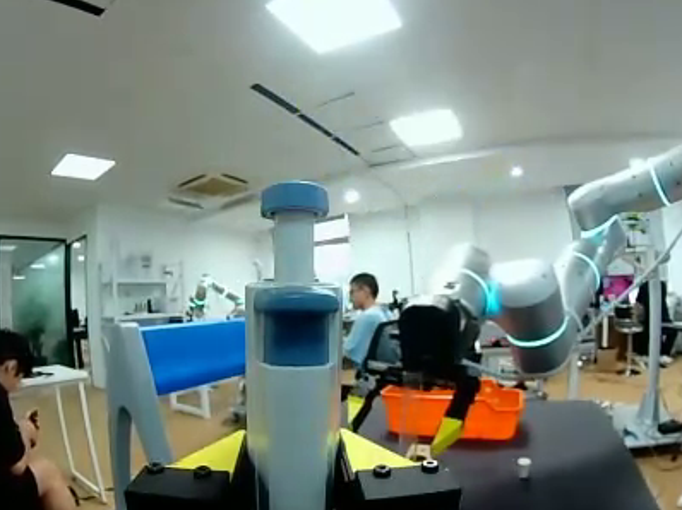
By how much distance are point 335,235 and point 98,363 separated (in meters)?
4.295

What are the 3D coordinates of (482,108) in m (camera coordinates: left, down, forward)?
(-1.312, -1.349, 2.963)

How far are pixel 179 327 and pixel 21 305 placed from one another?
5.881 metres

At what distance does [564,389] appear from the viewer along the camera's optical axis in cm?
297.6

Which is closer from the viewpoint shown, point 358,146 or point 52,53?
point 52,53

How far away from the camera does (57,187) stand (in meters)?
3.371

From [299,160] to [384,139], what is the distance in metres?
0.995

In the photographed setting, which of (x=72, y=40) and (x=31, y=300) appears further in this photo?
(x=31, y=300)

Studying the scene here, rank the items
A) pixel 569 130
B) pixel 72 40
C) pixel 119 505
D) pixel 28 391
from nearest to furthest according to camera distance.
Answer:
pixel 119 505
pixel 28 391
pixel 72 40
pixel 569 130

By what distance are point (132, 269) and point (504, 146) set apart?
16.206 feet

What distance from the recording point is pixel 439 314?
0.376 metres

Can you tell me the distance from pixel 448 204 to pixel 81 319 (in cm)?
621.3

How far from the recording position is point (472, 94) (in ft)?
8.998

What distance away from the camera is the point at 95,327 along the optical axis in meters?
4.042

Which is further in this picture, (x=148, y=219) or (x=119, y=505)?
(x=148, y=219)

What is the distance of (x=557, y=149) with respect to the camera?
3554mm

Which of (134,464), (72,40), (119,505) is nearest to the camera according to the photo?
(119,505)

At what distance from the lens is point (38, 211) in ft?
12.959

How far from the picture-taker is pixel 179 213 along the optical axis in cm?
517.3

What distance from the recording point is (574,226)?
15.400 feet

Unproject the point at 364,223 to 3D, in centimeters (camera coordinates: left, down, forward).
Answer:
(-39.4, -53.3, 610.5)

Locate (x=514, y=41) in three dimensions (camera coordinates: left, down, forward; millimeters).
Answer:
(-1237, -1486, 1986)

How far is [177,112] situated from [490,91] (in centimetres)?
257.7
